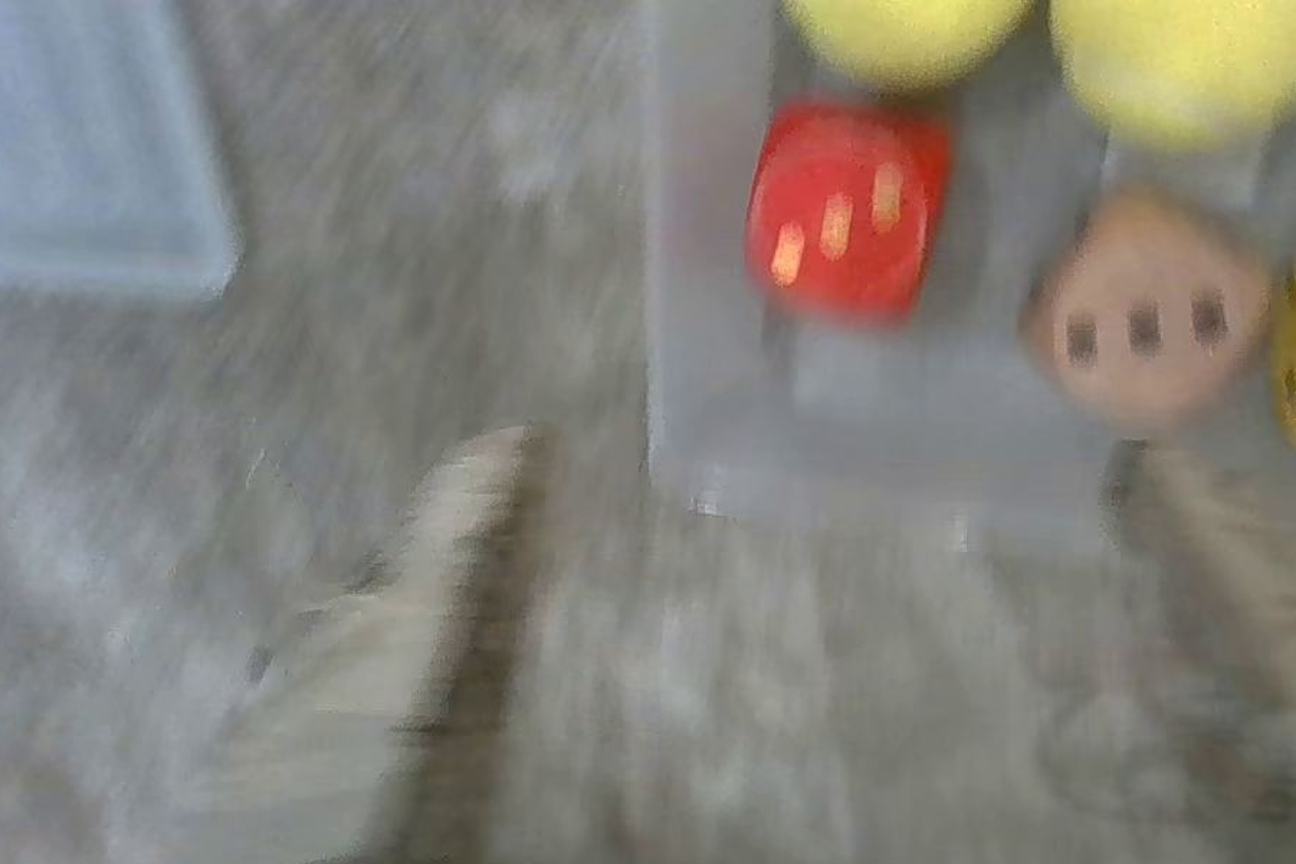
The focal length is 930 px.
If I add a logo on one half, which half makes it overlap the pinkish-tan die at pixel <1145, 321>, left or right?
A. right
B. left
A
If something struck the red die at pixel <850, 181> on its right as seen in the photo, would the red die at pixel <850, 181> move toward the middle or the edge of the frame?
A. the middle
B. the edge
A
